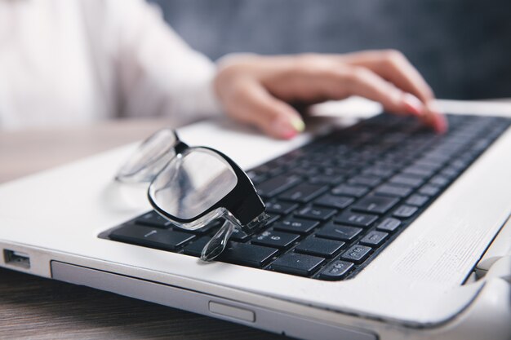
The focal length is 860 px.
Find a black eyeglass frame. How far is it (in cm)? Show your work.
Position in the image: (230, 202)
Opposite edges: (164, 166), (267, 218)
Size in the image = sqrt((267 - 164)**2 + (218 - 166)**2) = 115 px
Real size ~ 6.0 cm
Distance from the camera = focal length * real size / size in the image = 860 * 6.0 / 115 = 44.9 cm
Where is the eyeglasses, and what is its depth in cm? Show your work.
Position in the image: (195, 187)
Opposite edges: (135, 152), (259, 227)
Size in the image = sqrt((259 - 135)**2 + (227 - 152)**2) = 145 px
Real size ~ 8.0 cm
Distance from the camera = focal length * real size / size in the image = 860 * 8.0 / 145 = 47.4 cm
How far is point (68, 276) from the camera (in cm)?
47.4
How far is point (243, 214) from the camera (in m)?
0.448
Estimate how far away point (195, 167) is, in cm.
49.3
